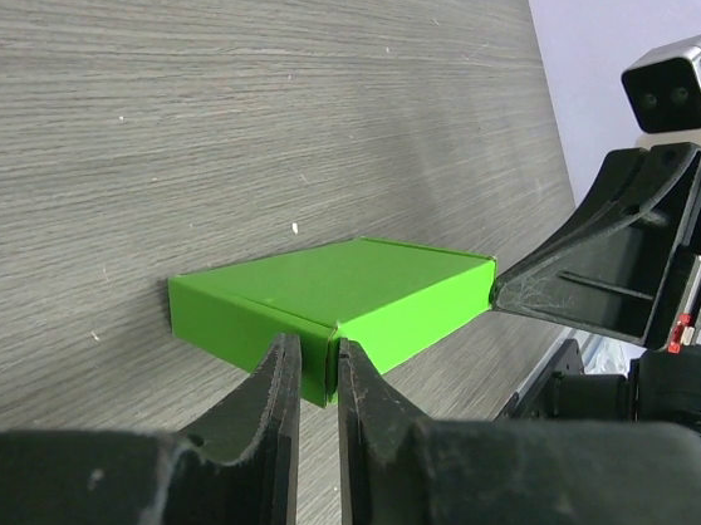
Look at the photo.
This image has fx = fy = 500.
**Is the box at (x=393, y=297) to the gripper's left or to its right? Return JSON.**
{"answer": "right"}

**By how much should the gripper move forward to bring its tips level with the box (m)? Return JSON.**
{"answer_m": 0.029}

